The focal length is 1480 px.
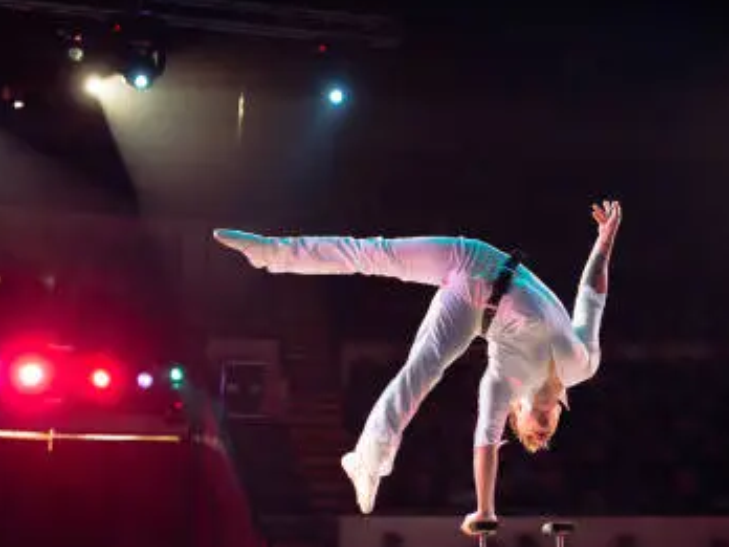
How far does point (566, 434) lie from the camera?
9.21 m

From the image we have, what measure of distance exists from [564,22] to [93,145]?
11.0ft

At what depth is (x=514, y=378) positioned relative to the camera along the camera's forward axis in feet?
15.0

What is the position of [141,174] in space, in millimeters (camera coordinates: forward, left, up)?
(10383, 1547, 685)

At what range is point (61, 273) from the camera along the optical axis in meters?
10.9

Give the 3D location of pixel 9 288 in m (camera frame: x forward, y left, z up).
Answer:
(10.55, 2.49, -0.10)

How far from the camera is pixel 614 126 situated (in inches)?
380

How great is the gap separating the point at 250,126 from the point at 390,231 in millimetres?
1200

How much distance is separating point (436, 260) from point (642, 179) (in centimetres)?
578

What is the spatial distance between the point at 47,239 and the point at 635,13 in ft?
15.7

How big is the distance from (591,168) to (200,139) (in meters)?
2.66

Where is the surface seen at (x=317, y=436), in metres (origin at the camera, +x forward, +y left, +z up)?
(10.68, 0.34, -1.18)

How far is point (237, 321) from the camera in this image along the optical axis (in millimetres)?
11186

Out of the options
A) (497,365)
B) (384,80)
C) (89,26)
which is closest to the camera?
(497,365)

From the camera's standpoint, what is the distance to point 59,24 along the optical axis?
25.1 ft

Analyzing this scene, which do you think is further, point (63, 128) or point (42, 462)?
point (63, 128)

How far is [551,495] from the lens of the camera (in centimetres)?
887

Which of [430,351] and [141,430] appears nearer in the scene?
[430,351]

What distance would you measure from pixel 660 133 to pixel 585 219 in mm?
872

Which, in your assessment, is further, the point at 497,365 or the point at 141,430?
the point at 141,430

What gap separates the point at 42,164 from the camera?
398 inches

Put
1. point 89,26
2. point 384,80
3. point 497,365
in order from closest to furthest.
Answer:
point 497,365 < point 89,26 < point 384,80

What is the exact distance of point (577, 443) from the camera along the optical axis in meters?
9.12
